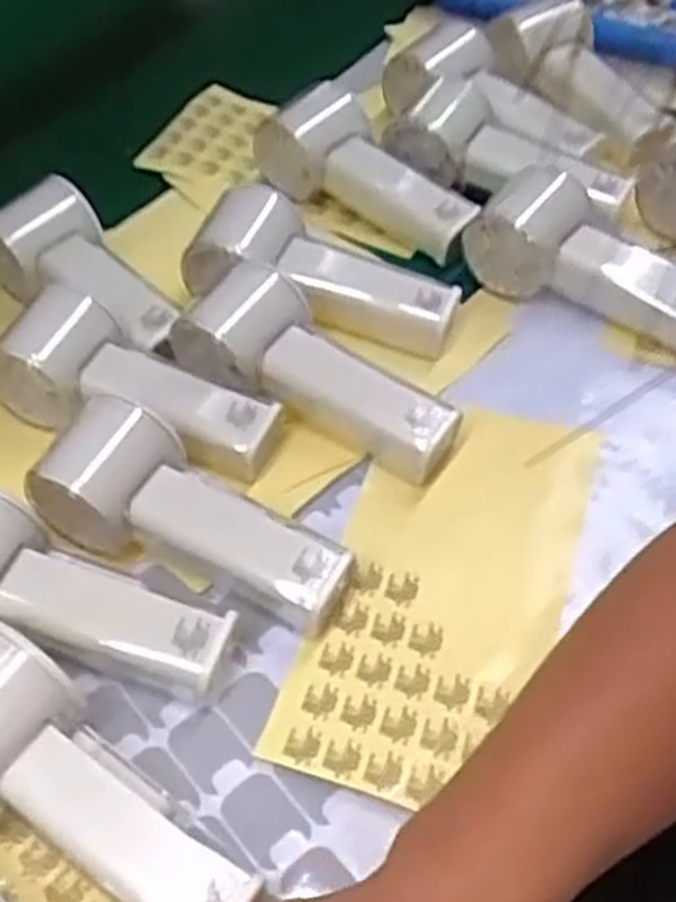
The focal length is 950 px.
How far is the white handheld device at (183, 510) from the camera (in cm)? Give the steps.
Opposite edges: (57, 437), (322, 626)
True size ≈ 15.1 cm
Size in pixels = √((322 − 57)² + (626 − 437)²) = 325 px
Distance = focal length × true size / size in pixels = 950 × 15.1 / 325 = 44.1 cm
